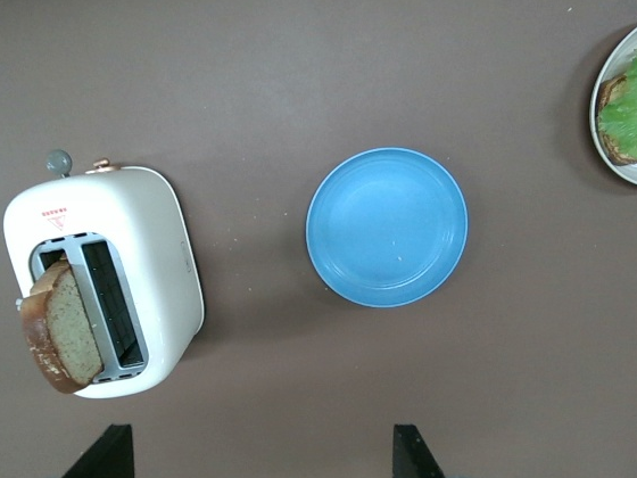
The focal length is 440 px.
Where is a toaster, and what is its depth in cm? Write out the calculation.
Location: (113, 219)
Endpoints: (77, 175), (142, 391)
Size in pixels = √((142 - 77)² + (391 - 175)²) = 226 px
Actual size ≈ 21.8 cm
Distance from the camera = focal length × actual size / size in pixels = 440 × 21.8 / 226 = 42.4 cm
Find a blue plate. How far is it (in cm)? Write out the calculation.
Location: (388, 216)
Endpoints: (306, 227), (466, 227)
Size in pixels = 466 - 306 = 160 px
Actual size ≈ 19.7 cm
Distance from the camera = focal length × actual size / size in pixels = 440 × 19.7 / 160 = 54.2 cm
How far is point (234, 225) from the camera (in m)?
0.562
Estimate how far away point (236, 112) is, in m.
0.527
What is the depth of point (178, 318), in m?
0.469
